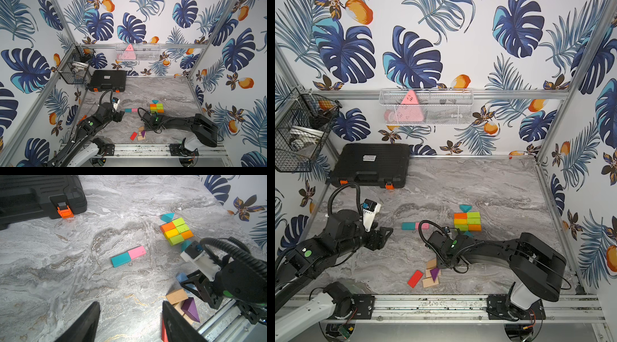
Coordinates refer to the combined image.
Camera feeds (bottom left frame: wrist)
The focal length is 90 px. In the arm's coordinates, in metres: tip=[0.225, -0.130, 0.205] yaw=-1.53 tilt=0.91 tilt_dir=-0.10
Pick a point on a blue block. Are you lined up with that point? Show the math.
Blue block: pixel (180, 276)
Going straight down, the gripper lands at: (119, 301)
Gap right in the picture ≈ 0.210 m
Gap up in the picture ≈ 0.070 m
Picture right, in the arm's axes = (cos(yaw), sin(yaw)) = (cos(-1.53), sin(-1.53)) = (0.041, -0.999)
Picture up, in the arm's axes = (-sin(yaw), cos(yaw)) = (0.999, 0.041)
Move = gap right × picture right + gap up × picture up = 0.210 × (0.041, -0.999) + 0.070 × (0.999, 0.041) = (0.079, -0.207) m
Goal = tip + move = (0.225, -0.130) + (0.079, -0.207) = (0.304, -0.337) m
Distance to move = √(0.079² + (-0.207)²) = 0.222 m
Lined up (within 0.02 m)? 0.222 ≥ 0.02, so no
